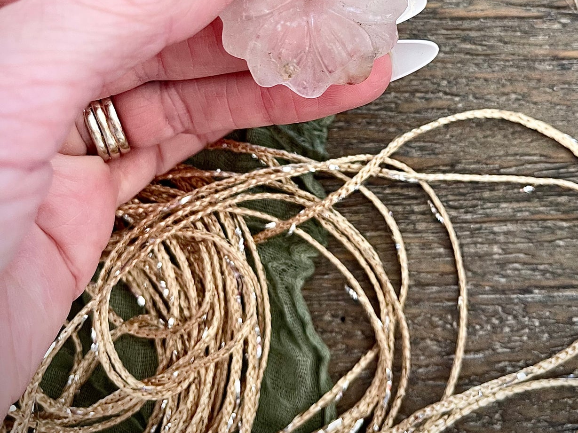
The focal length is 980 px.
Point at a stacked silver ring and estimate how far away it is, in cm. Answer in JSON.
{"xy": [105, 129], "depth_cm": 24.6}
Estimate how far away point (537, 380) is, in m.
0.268
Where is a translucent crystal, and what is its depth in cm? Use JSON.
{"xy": [316, 2], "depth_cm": 22.4}
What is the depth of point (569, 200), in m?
0.274
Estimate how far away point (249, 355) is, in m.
0.260
